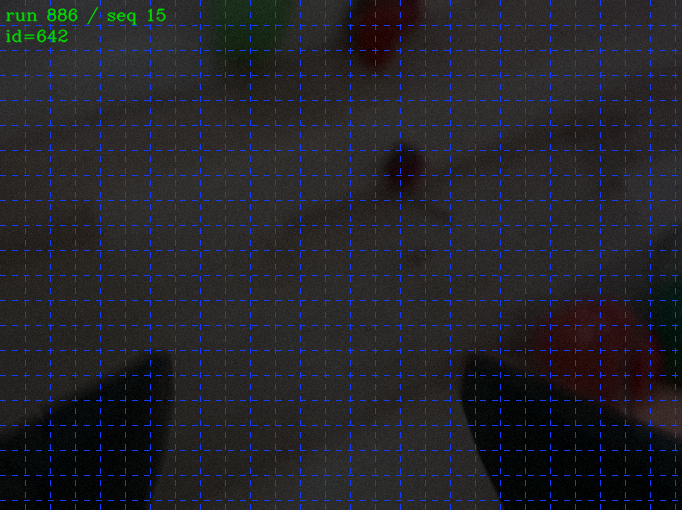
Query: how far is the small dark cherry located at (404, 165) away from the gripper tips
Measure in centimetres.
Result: 21
